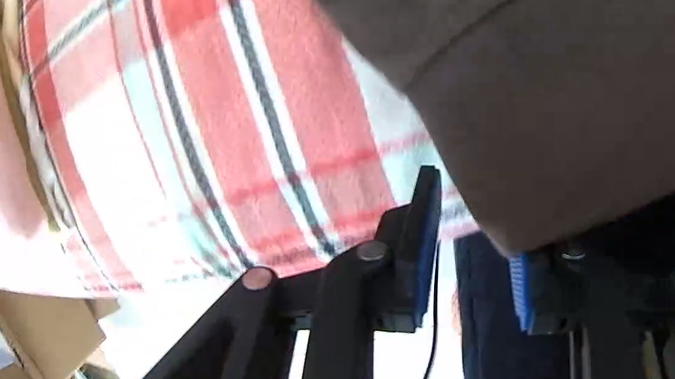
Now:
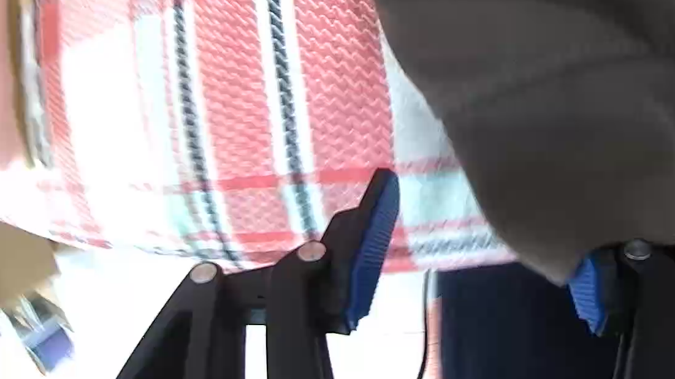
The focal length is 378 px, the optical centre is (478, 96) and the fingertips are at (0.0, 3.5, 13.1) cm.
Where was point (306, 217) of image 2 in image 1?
[308, 212]
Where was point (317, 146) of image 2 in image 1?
[305, 144]
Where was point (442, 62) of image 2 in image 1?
[392, 32]
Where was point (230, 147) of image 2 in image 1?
[229, 163]
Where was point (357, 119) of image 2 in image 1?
[334, 112]
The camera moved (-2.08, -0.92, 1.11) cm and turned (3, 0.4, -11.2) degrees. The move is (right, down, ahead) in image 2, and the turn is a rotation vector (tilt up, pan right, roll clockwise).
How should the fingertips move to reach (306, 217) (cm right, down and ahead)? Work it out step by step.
Same point in image 1: (308, 212)
Lens distortion: too large to triangulate
Depth ≈ 19.6 cm
Right of the camera ≈ -10.0 cm
Down from the camera ≈ 7.1 cm
From the fingertips = (right, down, depth) − fingertips = (-10.0, 7.1, 19.6) − (0.0, 3.5, 13.1) = (-10.0, 3.6, 6.5) cm
If I closed now, would that point be between the fingertips? no
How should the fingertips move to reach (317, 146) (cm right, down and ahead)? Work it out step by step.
Same point in image 1: (305, 144)
Lens distortion: too large to triangulate
Depth ≈ 19.2 cm
Right of the camera ≈ -8.8 cm
Down from the camera ≈ 2.7 cm
From the fingertips = (right, down, depth) − fingertips = (-8.8, 2.7, 19.2) − (0.0, 3.5, 13.1) = (-8.8, -0.8, 6.1) cm
If I closed now, would that point be between the fingertips? no
